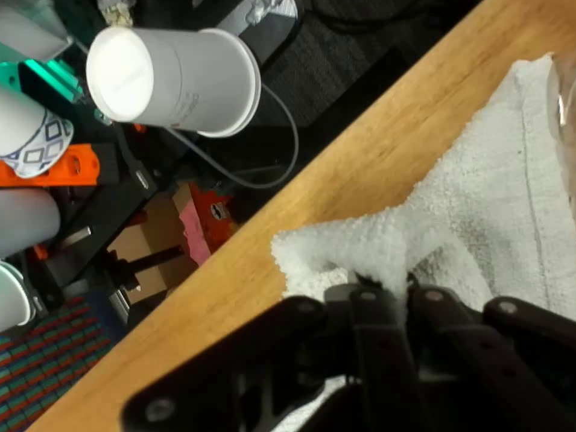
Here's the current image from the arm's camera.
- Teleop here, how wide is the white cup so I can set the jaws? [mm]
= 67
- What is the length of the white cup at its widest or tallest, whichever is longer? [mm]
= 136
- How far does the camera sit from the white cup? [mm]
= 295
